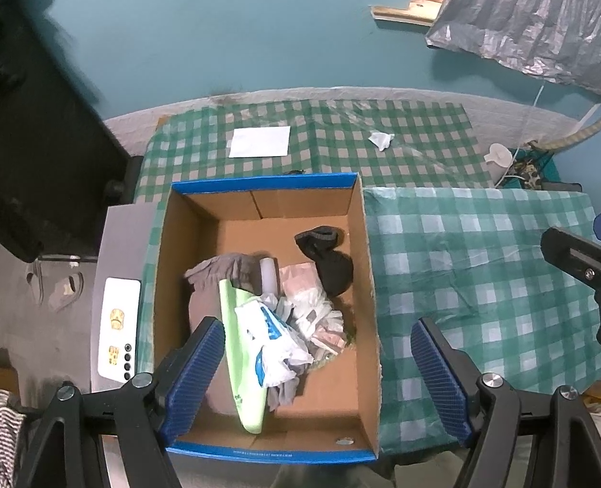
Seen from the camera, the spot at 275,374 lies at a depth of 300 millimeters.
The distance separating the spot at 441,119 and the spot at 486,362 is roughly 845 millimeters.
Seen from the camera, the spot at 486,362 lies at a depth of 336 millimeters.
